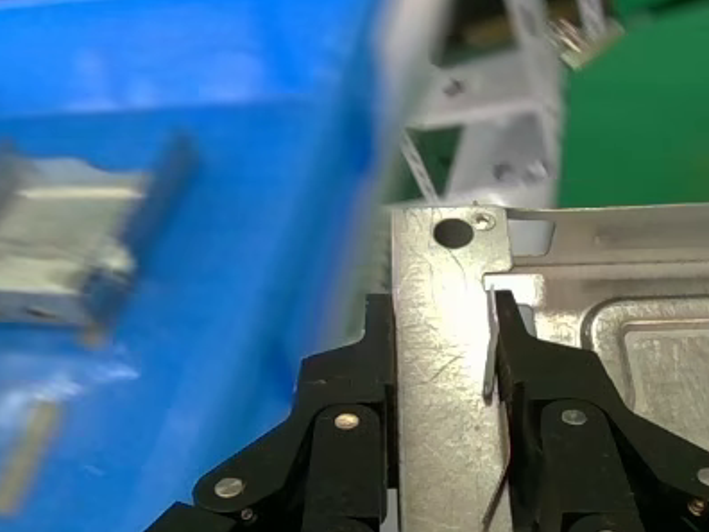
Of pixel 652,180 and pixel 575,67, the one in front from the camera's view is pixel 652,180.
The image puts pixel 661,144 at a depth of 85cm.
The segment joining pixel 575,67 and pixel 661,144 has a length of 21cm.
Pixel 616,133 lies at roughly 89cm from the camera.
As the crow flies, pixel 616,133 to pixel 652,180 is 10cm.
